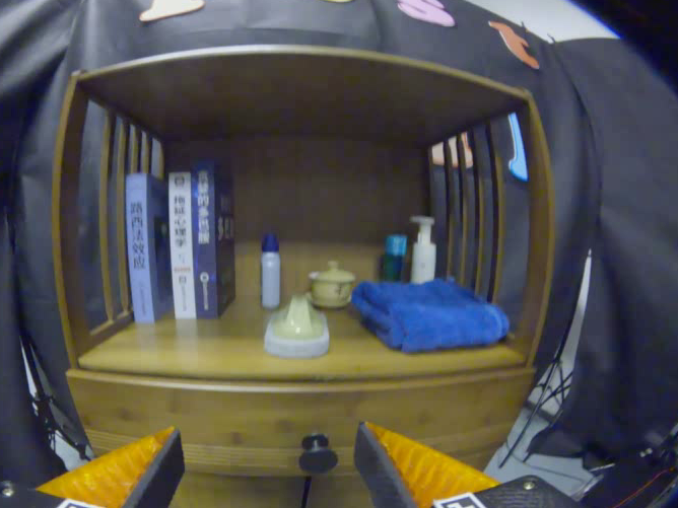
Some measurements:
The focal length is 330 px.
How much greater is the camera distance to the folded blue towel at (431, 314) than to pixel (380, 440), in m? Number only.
0.260

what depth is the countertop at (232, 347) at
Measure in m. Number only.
0.353

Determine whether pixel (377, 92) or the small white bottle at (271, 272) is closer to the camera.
pixel (377, 92)

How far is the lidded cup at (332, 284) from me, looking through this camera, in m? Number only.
0.539

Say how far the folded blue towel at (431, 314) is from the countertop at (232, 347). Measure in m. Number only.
0.238

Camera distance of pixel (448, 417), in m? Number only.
0.312

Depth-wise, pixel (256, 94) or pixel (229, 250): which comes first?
pixel (256, 94)

